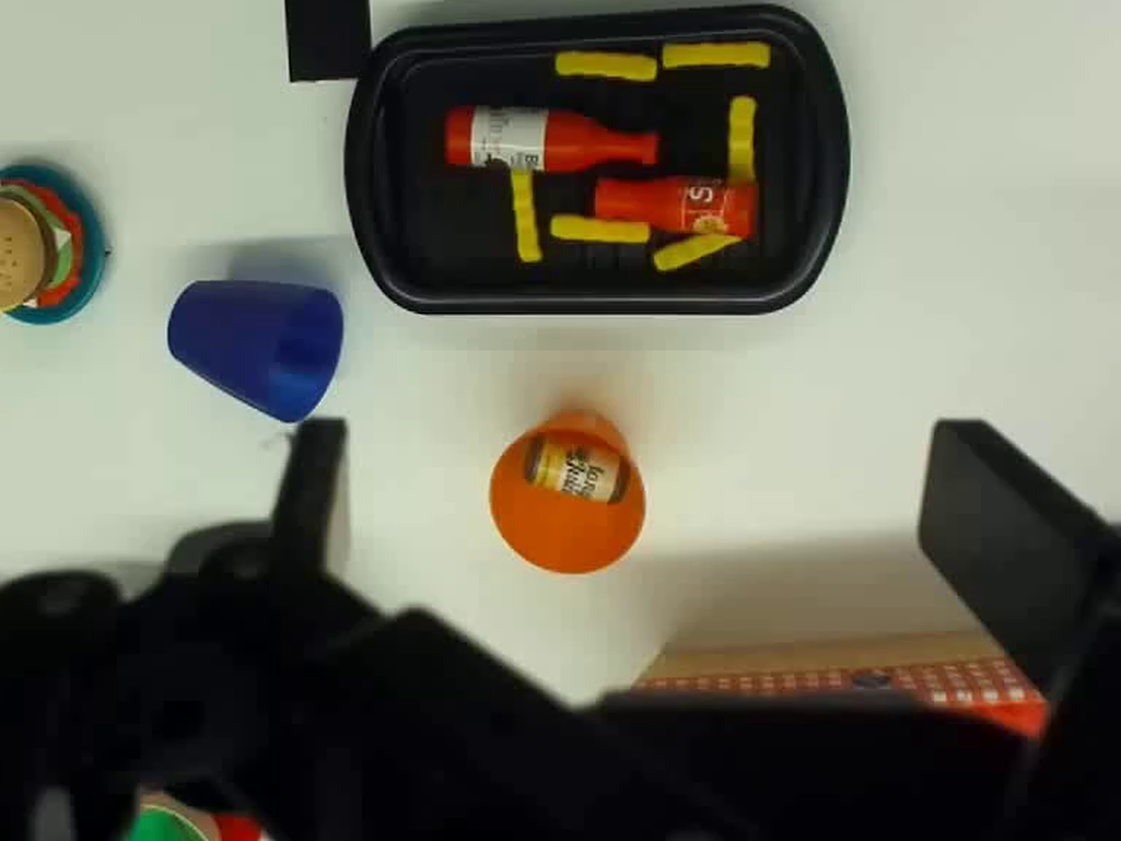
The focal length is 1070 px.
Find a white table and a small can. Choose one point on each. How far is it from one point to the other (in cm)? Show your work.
White table: pixel (1021, 8), depth ≈ 51.6 cm
Small can: pixel (577, 469), depth ≈ 55.0 cm
Offset across the image ≈ 30.9 cm
Depth offset = 55.0 - 51.6 = 3.4 cm
Straight-line distance = √(offset across the image² + depth offset²) = √(30.9² + 3.4²) = 31.1 cm
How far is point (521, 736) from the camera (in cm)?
8.4
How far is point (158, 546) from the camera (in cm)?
69.8
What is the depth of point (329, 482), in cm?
13.6
